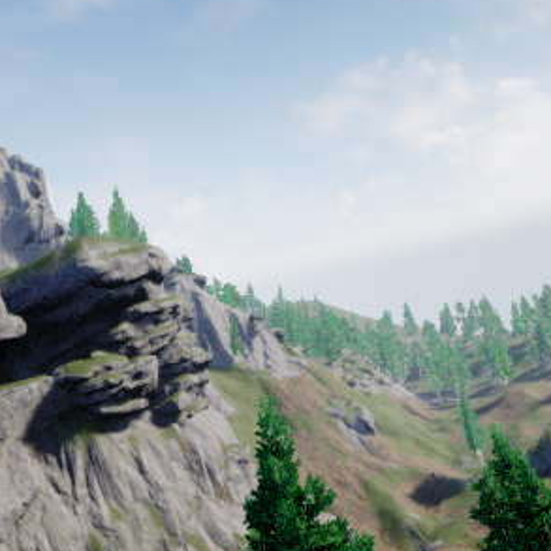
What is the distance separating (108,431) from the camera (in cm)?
7860

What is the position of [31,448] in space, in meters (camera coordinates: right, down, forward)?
(-24.95, 17.00, 72.44)

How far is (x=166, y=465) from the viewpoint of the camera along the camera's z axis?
80.5m

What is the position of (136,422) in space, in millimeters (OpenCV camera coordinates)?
(-16535, 17073, 83376)

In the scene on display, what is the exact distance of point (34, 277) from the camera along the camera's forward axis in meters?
79.9

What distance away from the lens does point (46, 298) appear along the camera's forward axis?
258 feet

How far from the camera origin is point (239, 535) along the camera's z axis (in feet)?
257

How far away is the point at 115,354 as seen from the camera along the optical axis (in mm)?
81967

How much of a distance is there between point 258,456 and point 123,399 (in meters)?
70.1

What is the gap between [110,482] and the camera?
7481 centimetres

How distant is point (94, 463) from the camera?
74.8 meters

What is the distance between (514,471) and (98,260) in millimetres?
54674

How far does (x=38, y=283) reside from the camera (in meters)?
79.1

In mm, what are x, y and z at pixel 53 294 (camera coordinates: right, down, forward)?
(-25937, 1109, 78560)

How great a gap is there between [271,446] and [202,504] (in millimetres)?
70473
